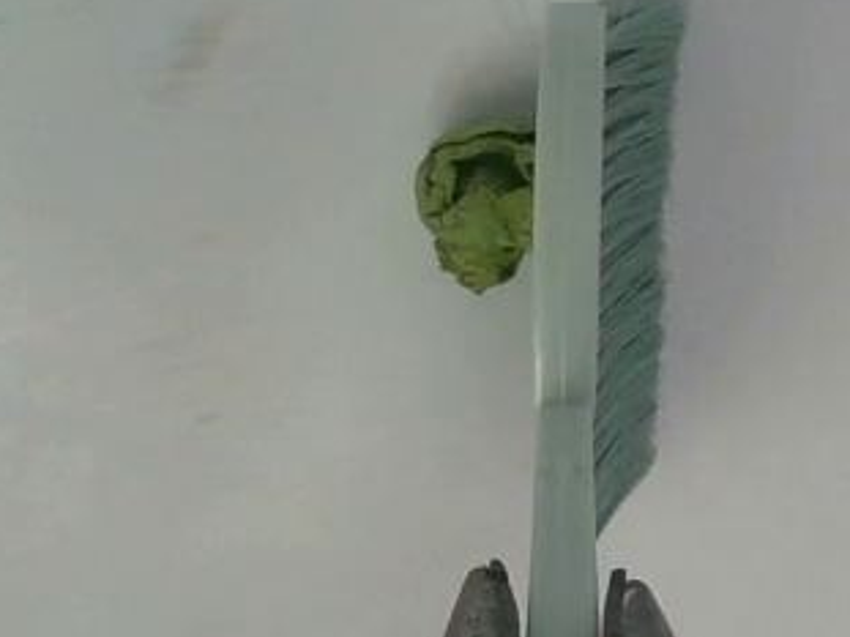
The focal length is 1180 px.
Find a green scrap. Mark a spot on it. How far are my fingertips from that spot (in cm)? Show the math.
Where the fingertips would meet: at (571, 596), depth: about 14.9 cm
Green scrap: at (474, 187), depth: about 25.8 cm
Forward = object depth - fingertip depth = 25.8 - 14.9 = 10.9 cm
Right of the fingertips: about -2.2 cm
Down from the fingertips: about -7.7 cm
Straight-line distance = sqrt(forward^2 + right^2 + down^2) = sqrt(10.9^2 + (-2.2)^2 + (-7.7)^2) = 13.5 cm
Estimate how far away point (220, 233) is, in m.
0.26
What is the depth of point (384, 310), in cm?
27.5
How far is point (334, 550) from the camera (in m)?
0.30
